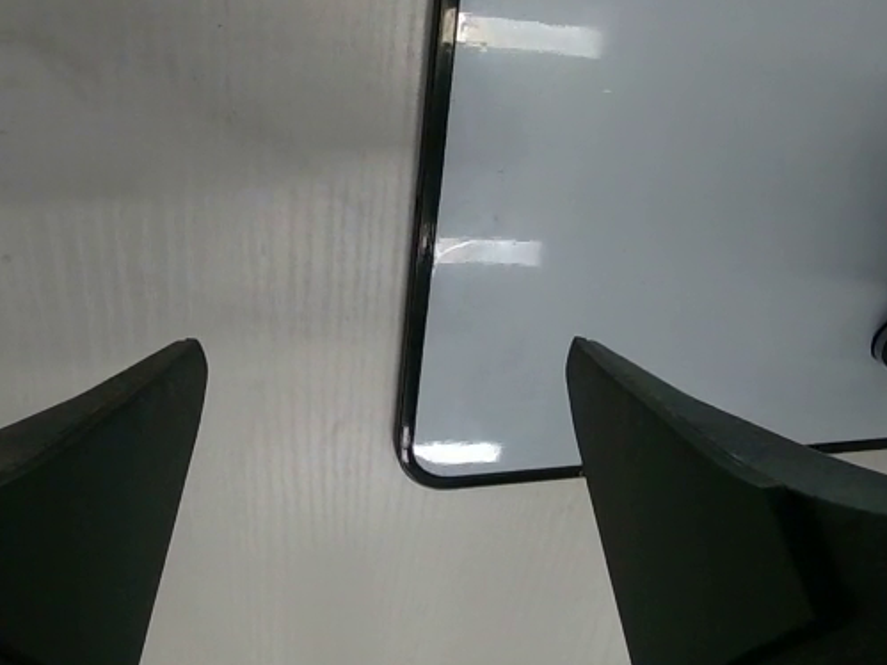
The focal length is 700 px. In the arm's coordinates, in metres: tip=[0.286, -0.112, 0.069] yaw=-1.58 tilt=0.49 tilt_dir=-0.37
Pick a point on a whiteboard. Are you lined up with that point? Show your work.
Whiteboard: pixel (690, 157)
Going straight down, the gripper lands at: (348, 249)
Gap right in the picture ≈ 0.105 m
Gap up in the picture ≈ 0.022 m
Picture right, in the arm's axes = (cos(yaw), sin(yaw)) = (cos(-1.58), sin(-1.58)) = (-0.009, -1.000)
Picture up, in the arm's axes = (-sin(yaw), cos(yaw)) = (1.000, -0.009)
Move = gap right * picture right + gap up * picture up = 0.105 * (-0.009, -1.000) + 0.022 * (1.000, -0.009) = (0.021, -0.105) m
Target = tip + move = (0.286, -0.112) + (0.021, -0.105) = (0.307, -0.217) m
Distance to move = sqrt(0.021^2 + (-0.105)^2) = 0.107 m
Lined up (within 0.02 m)? 0.107 >= 0.02, so no
